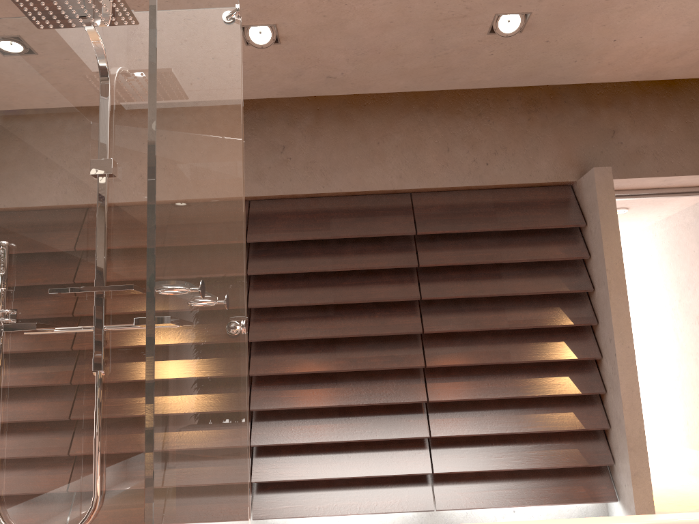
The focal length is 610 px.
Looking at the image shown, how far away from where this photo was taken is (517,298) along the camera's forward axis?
138 inches

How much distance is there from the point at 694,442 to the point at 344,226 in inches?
96.9

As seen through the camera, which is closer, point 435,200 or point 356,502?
point 356,502

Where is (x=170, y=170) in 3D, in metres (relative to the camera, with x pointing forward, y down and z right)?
(1.13, -0.17, -0.33)

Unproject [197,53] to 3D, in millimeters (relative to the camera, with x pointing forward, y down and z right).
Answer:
(1396, -481, -350)

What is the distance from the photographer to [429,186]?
361 cm

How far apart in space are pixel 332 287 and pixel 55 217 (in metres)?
1.78

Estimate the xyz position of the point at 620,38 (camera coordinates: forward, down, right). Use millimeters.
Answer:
(2977, -1100, 1335)

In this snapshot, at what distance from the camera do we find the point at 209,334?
4.54 ft

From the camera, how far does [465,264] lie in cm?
346

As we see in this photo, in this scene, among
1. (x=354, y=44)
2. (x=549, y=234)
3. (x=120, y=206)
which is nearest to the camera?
(x=120, y=206)

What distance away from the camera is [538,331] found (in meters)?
3.48

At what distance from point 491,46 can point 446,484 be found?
2309 millimetres

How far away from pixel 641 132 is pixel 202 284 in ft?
10.6

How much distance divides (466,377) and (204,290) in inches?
92.5

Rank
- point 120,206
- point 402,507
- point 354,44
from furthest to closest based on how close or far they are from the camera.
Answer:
point 402,507, point 354,44, point 120,206

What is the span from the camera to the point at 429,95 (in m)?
3.71

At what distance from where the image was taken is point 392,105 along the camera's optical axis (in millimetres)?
3699

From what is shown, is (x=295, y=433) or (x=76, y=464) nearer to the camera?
(x=76, y=464)

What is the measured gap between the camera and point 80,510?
179 cm

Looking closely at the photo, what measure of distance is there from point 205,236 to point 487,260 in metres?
2.35

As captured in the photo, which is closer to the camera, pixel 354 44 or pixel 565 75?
pixel 354 44

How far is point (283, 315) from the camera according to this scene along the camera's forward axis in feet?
11.4
